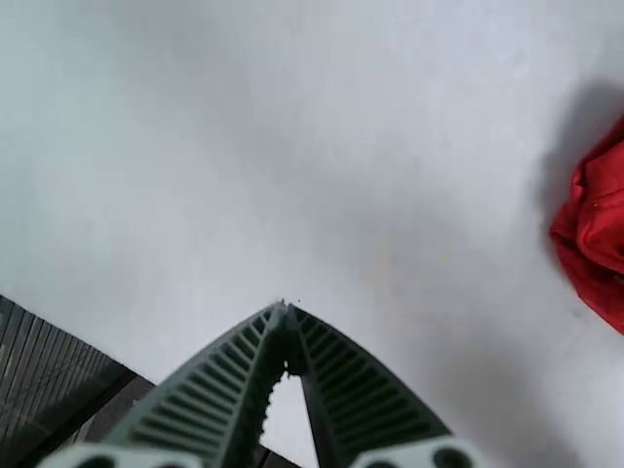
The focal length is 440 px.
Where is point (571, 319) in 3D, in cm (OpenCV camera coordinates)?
(12.5, 4.1, 21.4)

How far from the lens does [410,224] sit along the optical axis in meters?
0.216

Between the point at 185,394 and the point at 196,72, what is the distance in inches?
6.77

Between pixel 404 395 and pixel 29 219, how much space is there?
0.796 ft

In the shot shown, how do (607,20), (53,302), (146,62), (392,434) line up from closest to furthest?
(392,434) < (607,20) < (146,62) < (53,302)

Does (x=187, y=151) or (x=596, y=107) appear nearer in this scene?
(x=596, y=107)

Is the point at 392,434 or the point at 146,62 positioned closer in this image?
the point at 392,434

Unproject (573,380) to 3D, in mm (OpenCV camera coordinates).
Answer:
(130, 73, 220)

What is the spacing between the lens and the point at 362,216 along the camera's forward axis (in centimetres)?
22.0

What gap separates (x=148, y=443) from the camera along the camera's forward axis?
79 millimetres

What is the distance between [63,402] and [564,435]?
123.9 centimetres

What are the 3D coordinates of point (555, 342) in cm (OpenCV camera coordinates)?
(11.9, 5.4, 21.7)

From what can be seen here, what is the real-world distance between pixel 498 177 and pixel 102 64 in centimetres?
20.3

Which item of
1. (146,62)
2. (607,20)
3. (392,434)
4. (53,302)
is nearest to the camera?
(392,434)

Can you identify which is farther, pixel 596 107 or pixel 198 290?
pixel 198 290

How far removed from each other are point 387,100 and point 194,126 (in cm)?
9.7

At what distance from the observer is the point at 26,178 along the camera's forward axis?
24.5cm

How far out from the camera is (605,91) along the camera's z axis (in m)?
0.191

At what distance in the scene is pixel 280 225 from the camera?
22.7 cm

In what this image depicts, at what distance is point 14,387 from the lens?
1157 millimetres

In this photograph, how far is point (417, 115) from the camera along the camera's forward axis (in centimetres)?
20.5

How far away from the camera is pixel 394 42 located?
0.657ft

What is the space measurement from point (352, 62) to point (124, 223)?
0.482ft
